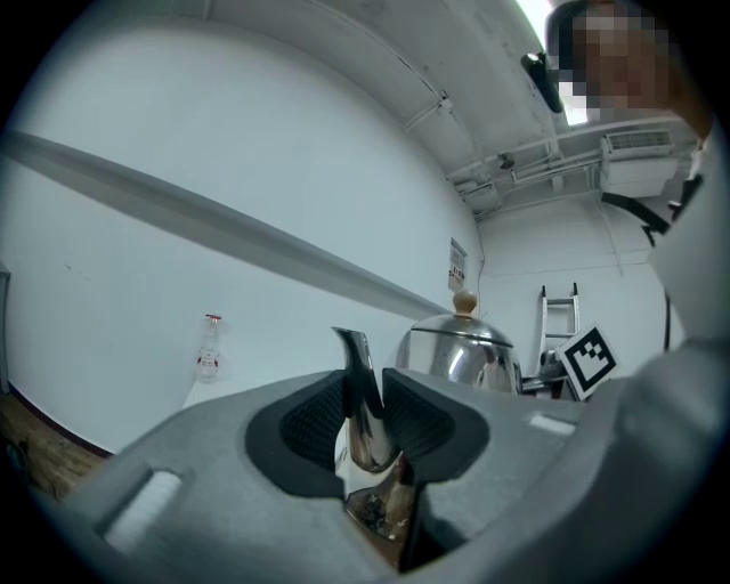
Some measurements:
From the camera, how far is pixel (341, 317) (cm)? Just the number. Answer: 102.6
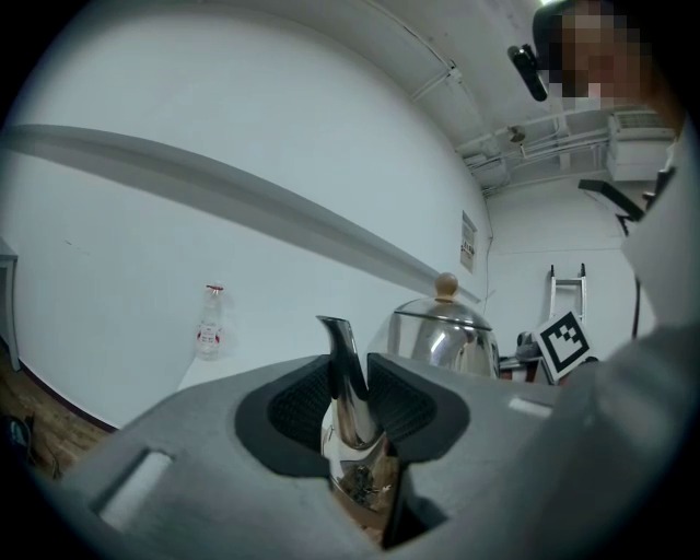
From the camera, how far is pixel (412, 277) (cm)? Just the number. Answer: 120.6
